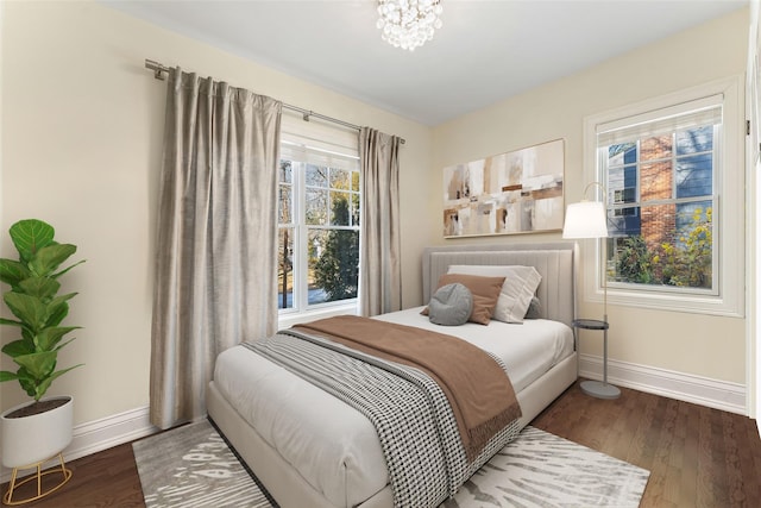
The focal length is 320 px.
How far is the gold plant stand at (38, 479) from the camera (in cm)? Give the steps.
Opposite edges: (3, 495), (72, 472)
True size ≈ 36.8 cm
Size in the image = √((72 − 3)² + (495 − 472)²) = 73 px
Depth = focal length × true size ÷ size in the image = 320 × 36.8 ÷ 73 = 161.3 cm
